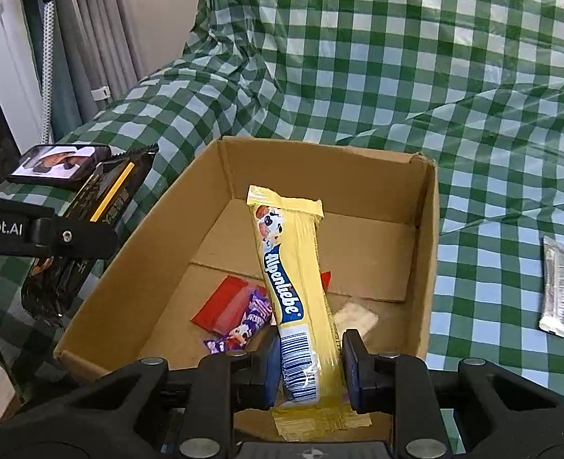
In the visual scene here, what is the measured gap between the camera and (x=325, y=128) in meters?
0.688

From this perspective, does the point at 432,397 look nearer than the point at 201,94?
Yes

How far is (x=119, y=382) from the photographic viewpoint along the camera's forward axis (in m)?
0.080

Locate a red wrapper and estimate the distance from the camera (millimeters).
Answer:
(222,307), 399 millimeters

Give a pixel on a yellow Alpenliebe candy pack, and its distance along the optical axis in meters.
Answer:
(288, 277), 0.143 meters

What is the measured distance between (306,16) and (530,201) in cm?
50.1

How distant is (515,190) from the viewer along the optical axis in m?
0.520

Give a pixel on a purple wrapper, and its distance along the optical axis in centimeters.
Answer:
[241,329], 35.2 centimeters

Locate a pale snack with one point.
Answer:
[358, 318]

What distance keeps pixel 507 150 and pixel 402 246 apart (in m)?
0.285

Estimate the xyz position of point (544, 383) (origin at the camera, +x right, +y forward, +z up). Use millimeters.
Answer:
(267, 305, -158)

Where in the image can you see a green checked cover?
(471,56)

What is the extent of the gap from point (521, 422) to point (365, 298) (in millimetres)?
350

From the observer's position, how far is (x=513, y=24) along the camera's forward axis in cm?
49.8

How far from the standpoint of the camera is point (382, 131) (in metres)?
0.598

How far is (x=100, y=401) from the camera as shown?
0.073 meters

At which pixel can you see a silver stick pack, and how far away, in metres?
(554, 282), 0.386 metres

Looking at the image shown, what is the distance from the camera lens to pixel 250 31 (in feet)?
2.237

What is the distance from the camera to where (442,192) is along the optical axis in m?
0.551

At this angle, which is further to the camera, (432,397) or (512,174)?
(512,174)

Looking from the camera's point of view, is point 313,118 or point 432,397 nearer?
point 432,397

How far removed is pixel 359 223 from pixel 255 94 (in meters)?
0.344

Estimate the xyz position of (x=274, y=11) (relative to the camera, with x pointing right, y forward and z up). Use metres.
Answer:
(-0.021, 0.644, 0.410)
